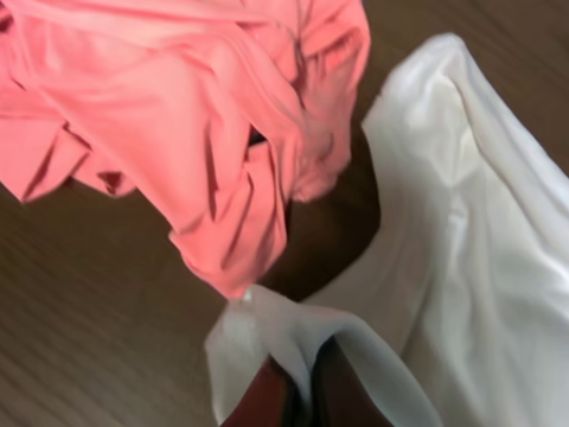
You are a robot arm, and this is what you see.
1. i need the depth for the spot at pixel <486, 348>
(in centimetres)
Close to 21.3 centimetres.
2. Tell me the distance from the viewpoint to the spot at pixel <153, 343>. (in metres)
It's 0.200 metres away.
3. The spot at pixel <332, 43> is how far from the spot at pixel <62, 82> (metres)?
That's roughly 0.168 metres.
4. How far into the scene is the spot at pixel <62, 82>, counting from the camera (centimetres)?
Somewhere near 21.8 centimetres.
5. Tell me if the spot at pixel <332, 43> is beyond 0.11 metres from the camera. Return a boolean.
True
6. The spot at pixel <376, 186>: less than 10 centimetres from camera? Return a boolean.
False
